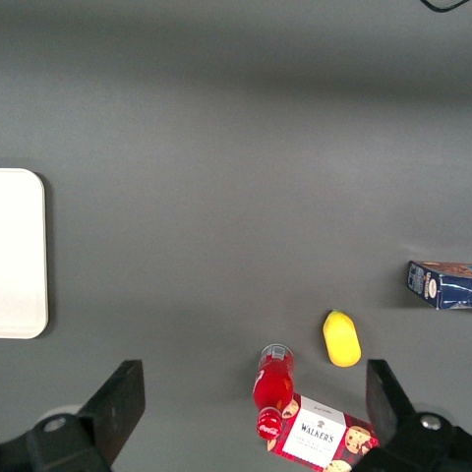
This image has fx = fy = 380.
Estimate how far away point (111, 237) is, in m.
0.581
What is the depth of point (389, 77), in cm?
55.4
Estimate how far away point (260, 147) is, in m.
0.565
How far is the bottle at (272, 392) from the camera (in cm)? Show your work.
Actual size ~ 5.1 cm
Edge pixels: (253, 392), (293, 392)
Size in the image = 293 - 253 = 40 px
Depth = focal length * actual size / size in the image = 380 * 5.1 / 40 = 48.4 cm
